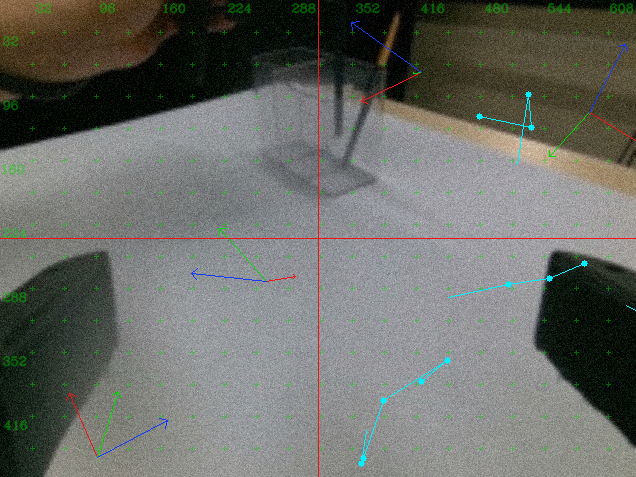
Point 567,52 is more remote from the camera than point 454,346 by 42 in.
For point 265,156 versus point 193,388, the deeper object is point 265,156.
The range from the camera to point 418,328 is 10 in.
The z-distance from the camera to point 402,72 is 54 in.
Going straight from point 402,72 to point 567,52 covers 18 in.
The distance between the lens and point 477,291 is 11 in.
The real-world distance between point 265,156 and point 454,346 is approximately 11 in.
